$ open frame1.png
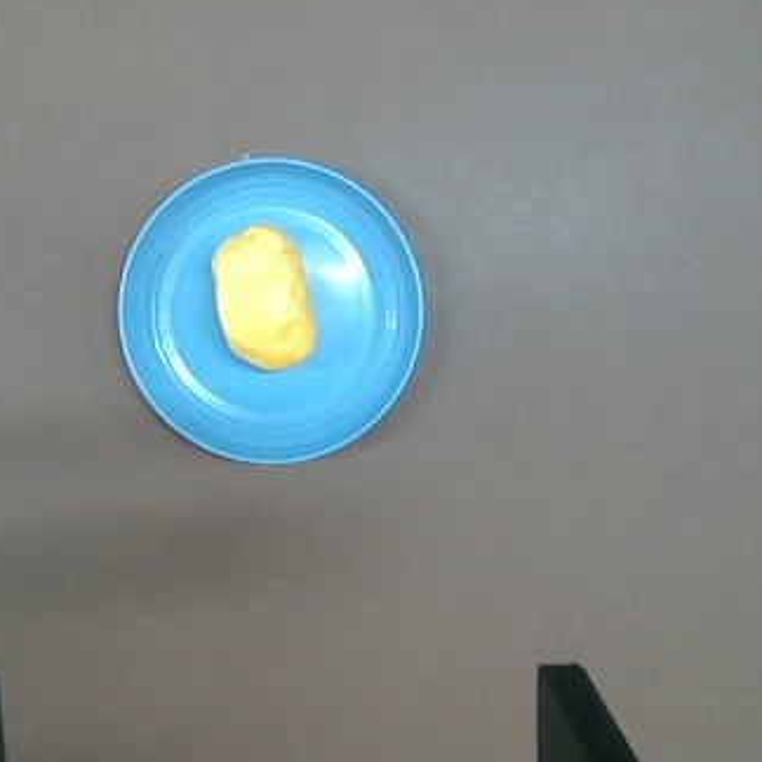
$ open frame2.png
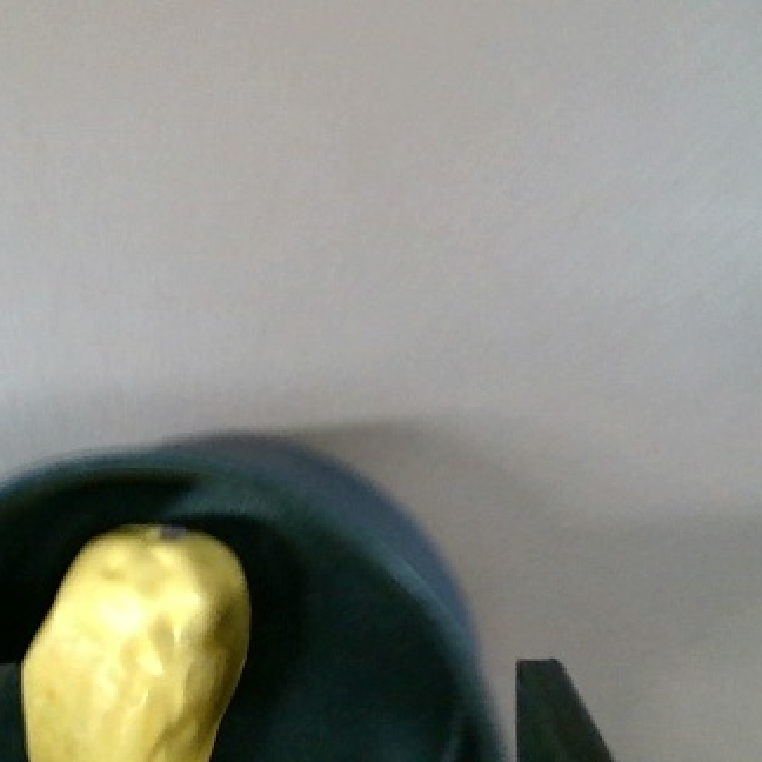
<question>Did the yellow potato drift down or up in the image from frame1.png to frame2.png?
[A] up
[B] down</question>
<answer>[B]</answer>
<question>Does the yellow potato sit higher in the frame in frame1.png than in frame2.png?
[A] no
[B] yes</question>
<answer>[B]</answer>
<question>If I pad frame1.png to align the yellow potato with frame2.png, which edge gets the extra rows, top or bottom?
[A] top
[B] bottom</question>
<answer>[A]</answer>
